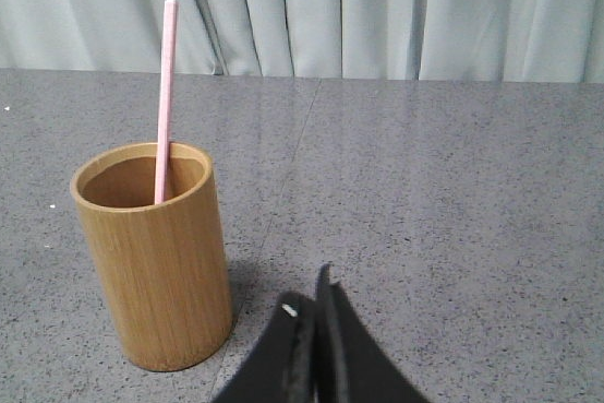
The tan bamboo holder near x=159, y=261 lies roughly 21.1cm from the fingertips.
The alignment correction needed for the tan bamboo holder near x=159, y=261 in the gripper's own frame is 8.6cm left and 7.9cm down.
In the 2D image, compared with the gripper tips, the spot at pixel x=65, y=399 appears lower.
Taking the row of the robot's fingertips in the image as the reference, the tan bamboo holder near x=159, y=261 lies above it.
